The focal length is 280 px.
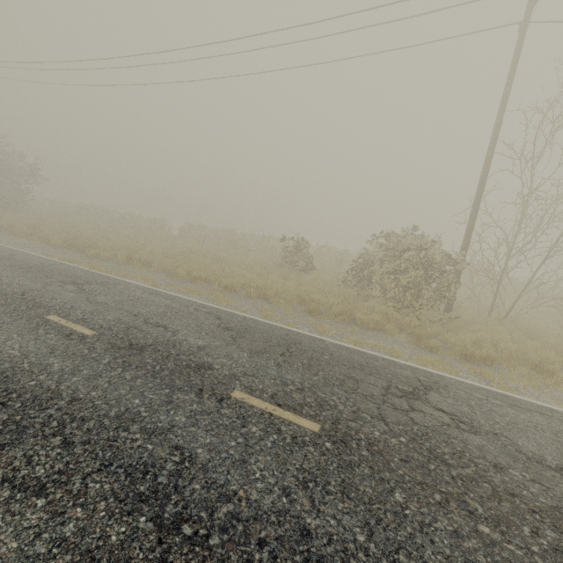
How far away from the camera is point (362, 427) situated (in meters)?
4.32

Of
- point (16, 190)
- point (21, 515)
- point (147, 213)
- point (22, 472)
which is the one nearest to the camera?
point (21, 515)

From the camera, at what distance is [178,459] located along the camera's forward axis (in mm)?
3346

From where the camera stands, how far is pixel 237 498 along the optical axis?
300 cm

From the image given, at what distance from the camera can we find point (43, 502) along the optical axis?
2.73 metres

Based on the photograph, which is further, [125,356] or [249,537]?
[125,356]

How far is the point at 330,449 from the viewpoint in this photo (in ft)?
12.5

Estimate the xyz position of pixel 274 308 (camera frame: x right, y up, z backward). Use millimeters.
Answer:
(-264, -946, -9922)

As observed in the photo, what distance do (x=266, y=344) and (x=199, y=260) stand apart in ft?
34.8

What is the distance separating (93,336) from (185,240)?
17677mm

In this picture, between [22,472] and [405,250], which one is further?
[405,250]

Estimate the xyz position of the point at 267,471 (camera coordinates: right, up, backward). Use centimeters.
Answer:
(-16, -226, -336)

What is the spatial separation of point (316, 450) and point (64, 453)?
302 centimetres

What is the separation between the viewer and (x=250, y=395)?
468 centimetres

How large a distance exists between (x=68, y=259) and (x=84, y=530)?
12.8 m

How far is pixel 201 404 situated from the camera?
432cm

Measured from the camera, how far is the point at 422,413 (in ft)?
16.0

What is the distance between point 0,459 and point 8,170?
34.2m

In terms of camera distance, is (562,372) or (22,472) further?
(562,372)

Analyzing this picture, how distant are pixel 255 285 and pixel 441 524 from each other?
985 centimetres

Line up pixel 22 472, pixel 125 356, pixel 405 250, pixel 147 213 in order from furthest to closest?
pixel 147 213, pixel 405 250, pixel 125 356, pixel 22 472

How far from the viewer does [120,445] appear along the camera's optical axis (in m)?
3.43
